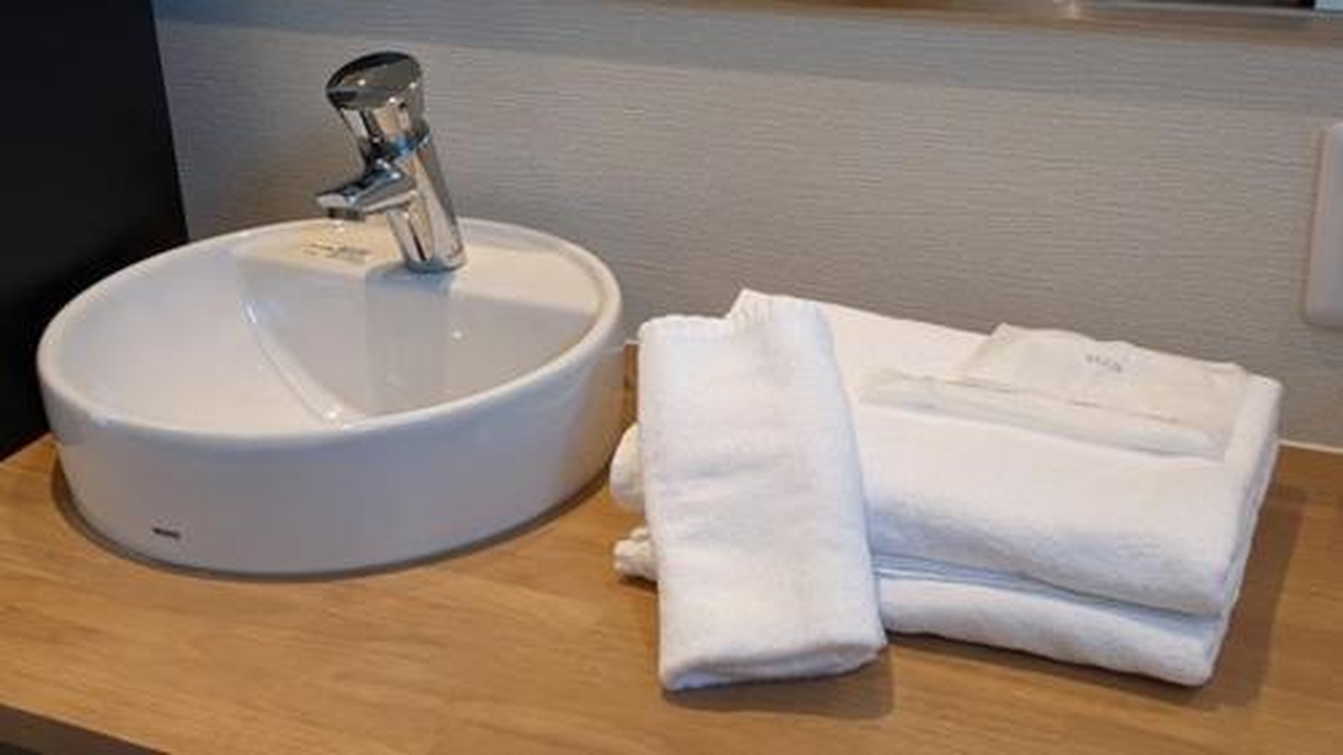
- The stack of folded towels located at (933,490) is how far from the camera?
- Roughly 48.8 inches from the viewpoint.
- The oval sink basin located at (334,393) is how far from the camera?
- Roughly 60.8 inches from the viewpoint.
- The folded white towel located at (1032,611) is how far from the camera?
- Roughly 48.1 inches from the viewpoint.
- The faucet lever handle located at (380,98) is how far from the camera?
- Roughly 55.7 inches from the viewpoint.
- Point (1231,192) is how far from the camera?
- Roughly 54.7 inches from the viewpoint.
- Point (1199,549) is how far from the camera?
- Roughly 47.0 inches from the viewpoint.
